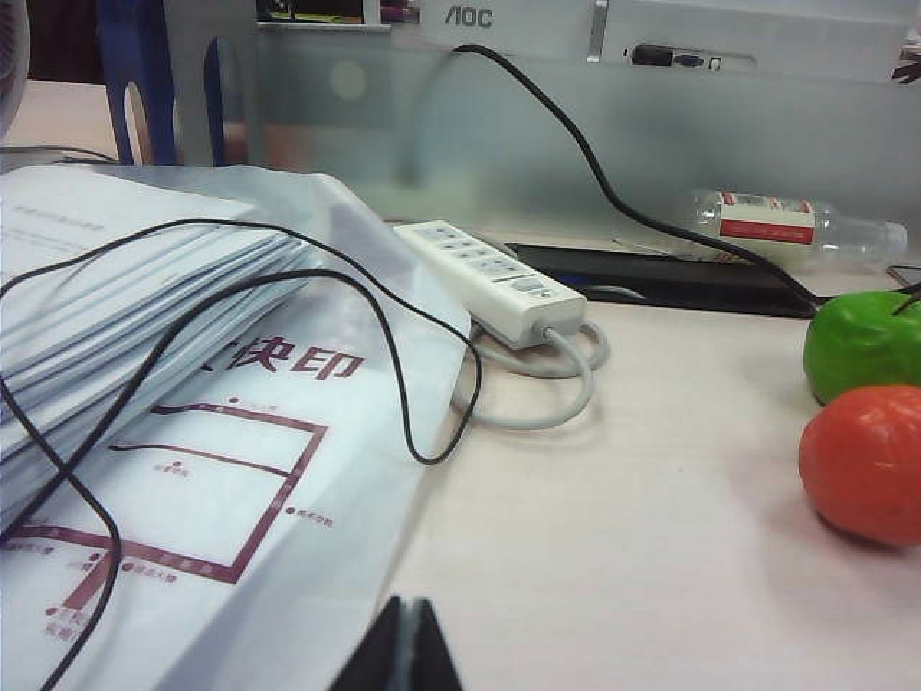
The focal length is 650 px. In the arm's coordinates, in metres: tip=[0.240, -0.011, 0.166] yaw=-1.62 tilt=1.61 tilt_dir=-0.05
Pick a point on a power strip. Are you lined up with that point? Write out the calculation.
Power strip: pixel (490, 278)
Spot straight below the gripper: below the image
Offset right in the image ≈ 0.020 m
Offset up in the image ≈ 0.370 m
Image right, in the arm's axes = (cos(yaw), sin(yaw)) = (cos(-1.62), sin(-1.62)) = (-0.049, -0.999)
Image up, in the arm's axes = (-sin(yaw), cos(yaw)) = (0.999, -0.049)
Move = offset right × image right + offset up × image up = 0.020 × (-0.049, -0.999) + 0.370 × (0.999, -0.049) = (0.369, -0.038) m
Target = tip + move = (0.240, -0.011) + (0.369, -0.038) = (0.609, -0.049) m
Length of the move = √(0.369² + (-0.038)²) = 0.371 m
Lined up (within 0.02 m)? 0.371 ≥ 0.02, so no
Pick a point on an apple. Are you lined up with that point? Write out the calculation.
Apple: pixel (865, 341)
Spot straight below the gripper: below the image
Offset right in the image ≈ 0.237 m
Offset up in the image ≈ 0.276 m
Image right, in the arm's axes = (cos(yaw), sin(yaw)) = (cos(-1.62), sin(-1.62)) = (-0.049, -0.999)
Image up, in the arm's axes = (-sin(yaw), cos(yaw)) = (0.999, -0.049)
Move = offset right × image right + offset up × image up = 0.237 × (-0.049, -0.999) + 0.276 × (0.999, -0.049) = (0.264, -0.250) m
Target = tip + move = (0.240, -0.011) + (0.264, -0.250) = (0.504, -0.261) m
Length of the move = √(0.264² + (-0.250)²) = 0.364 m
Lined up (within 0.02 m)? 0.364 ≥ 0.02, so no
